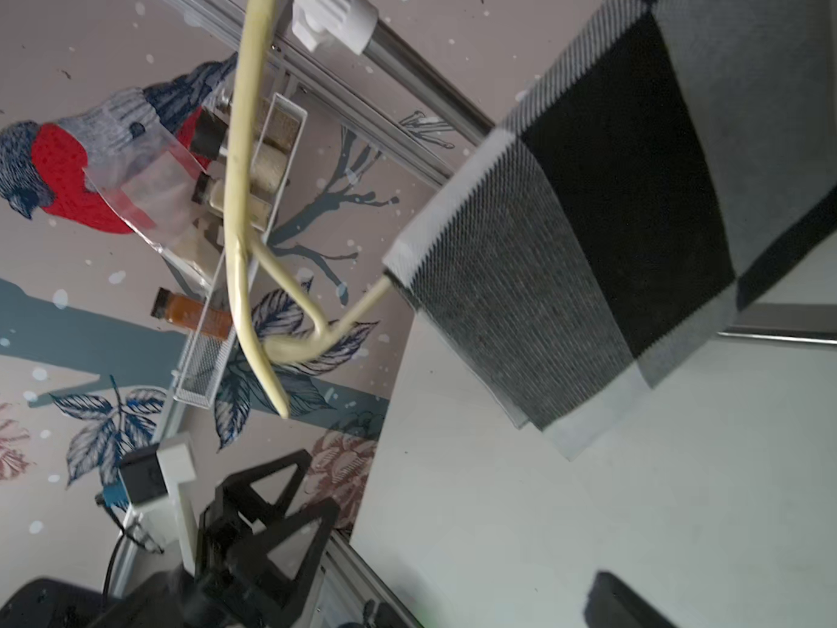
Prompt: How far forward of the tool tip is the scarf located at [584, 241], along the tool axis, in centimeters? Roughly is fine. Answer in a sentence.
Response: The fingertips would draw even with the scarf located at [584, 241] after a forward move of 16cm.

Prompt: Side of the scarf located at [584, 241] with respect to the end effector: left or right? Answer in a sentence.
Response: To line up with the scarf located at [584, 241], the gripper must shift right.

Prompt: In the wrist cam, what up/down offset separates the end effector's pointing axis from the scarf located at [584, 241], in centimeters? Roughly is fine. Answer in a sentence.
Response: Aligning the fingers with the scarf located at [584, 241], as seen in the wrist camera, takes a vertical move of 4cm up.

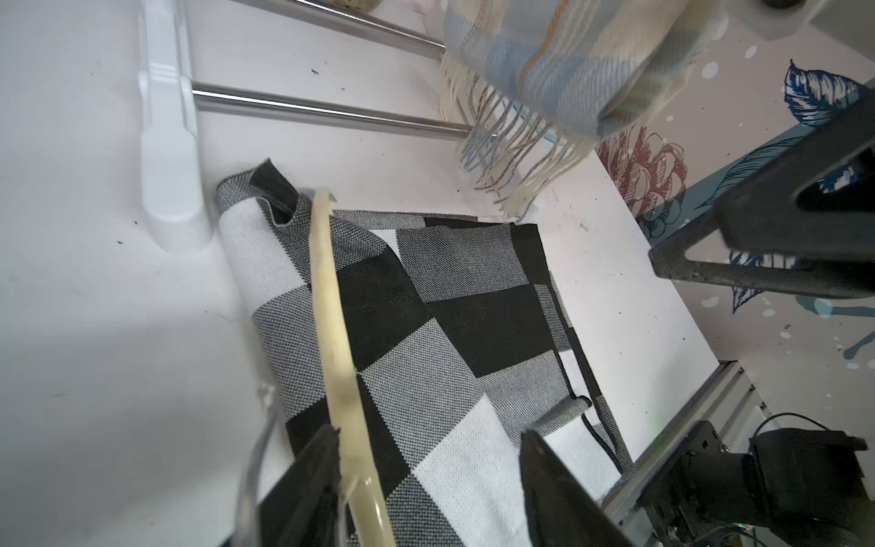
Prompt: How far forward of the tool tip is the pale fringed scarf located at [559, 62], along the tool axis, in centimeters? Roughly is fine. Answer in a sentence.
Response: The fingertips would draw even with the pale fringed scarf located at [559, 62] after a forward move of 22cm.

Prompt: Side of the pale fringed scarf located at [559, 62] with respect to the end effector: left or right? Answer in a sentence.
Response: To line up with the pale fringed scarf located at [559, 62], the gripper must shift right.

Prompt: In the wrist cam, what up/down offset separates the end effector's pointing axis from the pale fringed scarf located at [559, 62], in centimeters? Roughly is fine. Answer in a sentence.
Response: Aligning the fingers with the pale fringed scarf located at [559, 62], as seen in the wrist camera, takes a vertical move of 11cm up.

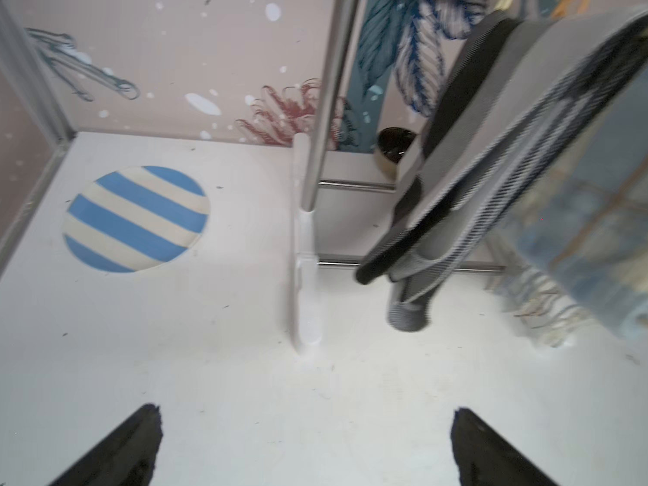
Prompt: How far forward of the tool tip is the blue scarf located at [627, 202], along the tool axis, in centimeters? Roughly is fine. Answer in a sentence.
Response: The fingertips would draw even with the blue scarf located at [627, 202] after a forward move of 20cm.

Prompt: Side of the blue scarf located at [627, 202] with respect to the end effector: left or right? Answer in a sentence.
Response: To line up with the blue scarf located at [627, 202], the gripper must shift right.

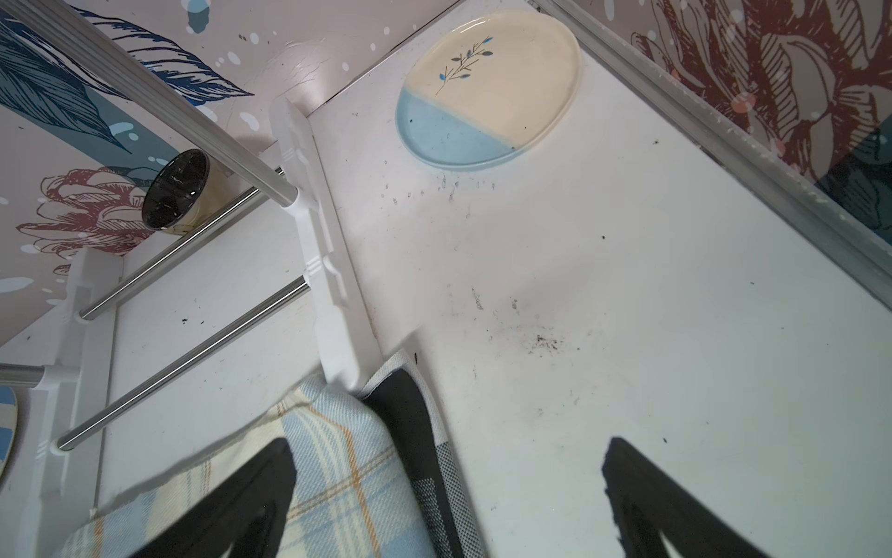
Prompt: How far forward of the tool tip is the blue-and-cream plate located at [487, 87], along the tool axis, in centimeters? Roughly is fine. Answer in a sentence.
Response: The fingertips would draw even with the blue-and-cream plate after a forward move of 34cm.

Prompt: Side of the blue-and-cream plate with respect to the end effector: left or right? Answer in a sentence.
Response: To line up with the blue-and-cream plate, the gripper must shift right.

